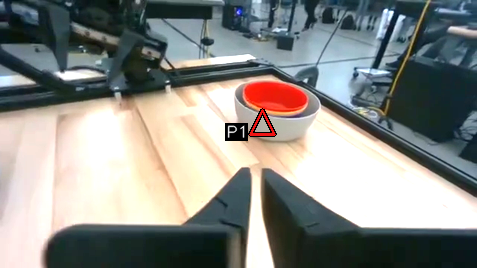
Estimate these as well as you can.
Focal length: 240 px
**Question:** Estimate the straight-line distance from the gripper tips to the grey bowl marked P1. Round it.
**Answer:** approximately 30 cm

